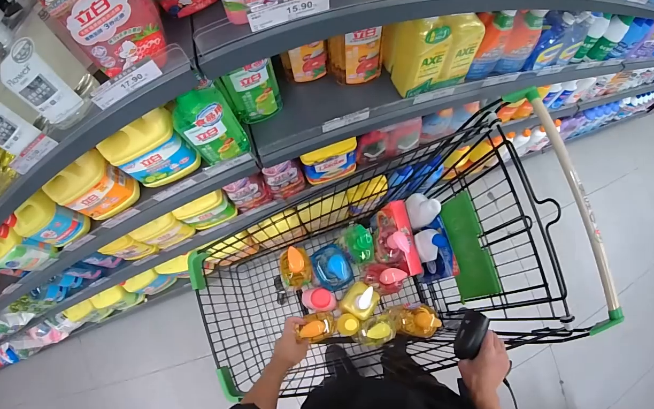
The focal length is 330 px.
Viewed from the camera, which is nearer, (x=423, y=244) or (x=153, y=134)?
(x=153, y=134)

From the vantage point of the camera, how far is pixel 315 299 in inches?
29.38

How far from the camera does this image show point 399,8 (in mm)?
440

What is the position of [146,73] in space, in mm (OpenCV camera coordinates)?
(-227, -165, 342)

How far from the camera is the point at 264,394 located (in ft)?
1.562

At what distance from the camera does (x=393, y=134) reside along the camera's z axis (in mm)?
892

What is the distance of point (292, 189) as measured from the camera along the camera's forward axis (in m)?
0.968

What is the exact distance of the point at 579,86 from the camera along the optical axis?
91.3 cm

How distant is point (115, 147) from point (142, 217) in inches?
9.42

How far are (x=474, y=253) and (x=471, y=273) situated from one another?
5.7 centimetres

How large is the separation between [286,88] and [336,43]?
16.5 centimetres

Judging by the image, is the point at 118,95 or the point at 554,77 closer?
the point at 118,95

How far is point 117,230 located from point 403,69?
755 millimetres

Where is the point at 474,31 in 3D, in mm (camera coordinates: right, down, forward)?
(266, -336, 519)

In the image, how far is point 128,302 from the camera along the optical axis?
125.4cm

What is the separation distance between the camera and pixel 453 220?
31.54 inches

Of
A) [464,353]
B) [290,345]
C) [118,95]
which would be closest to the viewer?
[118,95]

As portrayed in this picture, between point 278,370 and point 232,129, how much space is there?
45.7 cm

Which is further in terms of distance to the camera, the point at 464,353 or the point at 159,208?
the point at 159,208

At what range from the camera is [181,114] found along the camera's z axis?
510mm

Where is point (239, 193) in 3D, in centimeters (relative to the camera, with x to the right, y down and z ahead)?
(-23.0, -3.2, 84.2)

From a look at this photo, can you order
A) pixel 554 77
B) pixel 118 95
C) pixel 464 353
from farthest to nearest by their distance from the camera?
pixel 554 77 > pixel 464 353 > pixel 118 95

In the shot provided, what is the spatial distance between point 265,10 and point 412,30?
0.954ft
